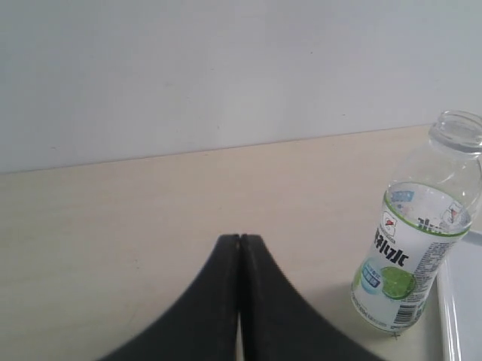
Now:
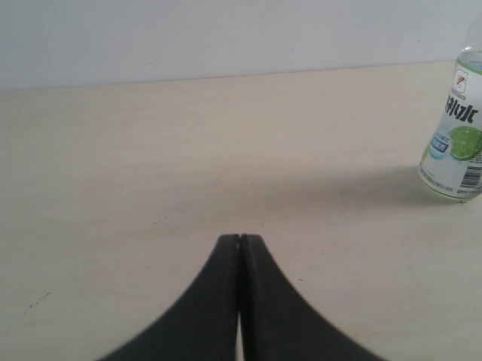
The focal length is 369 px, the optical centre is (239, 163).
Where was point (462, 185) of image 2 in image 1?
[395, 322]
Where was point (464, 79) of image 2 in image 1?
[393, 224]
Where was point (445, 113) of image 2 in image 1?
[374, 247]
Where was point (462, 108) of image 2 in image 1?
[392, 250]
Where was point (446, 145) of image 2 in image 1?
[377, 281]
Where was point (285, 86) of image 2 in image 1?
[211, 170]
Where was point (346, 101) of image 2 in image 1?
[276, 191]
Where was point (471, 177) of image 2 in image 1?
[403, 315]
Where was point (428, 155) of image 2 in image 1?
[359, 284]
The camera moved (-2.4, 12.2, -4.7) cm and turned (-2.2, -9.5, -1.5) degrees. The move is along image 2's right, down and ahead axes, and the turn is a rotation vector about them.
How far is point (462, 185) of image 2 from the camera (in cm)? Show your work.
Same point in image 1: (395, 322)
Lens distortion: small
Corrected for the turn = (395, 322) rotated by (2.2, 9.5, 1.5) degrees = (465, 324)
Parallax in y = 324 − 185 = 139 px
Pixels from centre = 324 − 163 = 161 px
Depth = (focal length × move down − pixels from centre × move ahead) / parallax = (369 × 12.2 − 161 × (-4.7)) / 139 = (4501.8 − (-756.7)) / 139 = 5258.5 / 139 = 37.8 cm
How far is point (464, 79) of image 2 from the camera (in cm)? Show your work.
Same point in image 1: (393, 224)
Lens distortion: small
Corrected for the turn = (393, 224) rotated by (2.2, 9.5, 1.5) degrees = (468, 219)
Parallax in y = 219 − 79 = 140 px
Pixels from centre = 219 − 163 = 56 px
Depth = (focal length × move down − pixels from centre × move ahead) / parallax = (369 × 12.2 − 56 × (-4.7)) / 140 = (4501.8 − (-263.2)) / 140 = 4765 / 140 = 34.0 cm
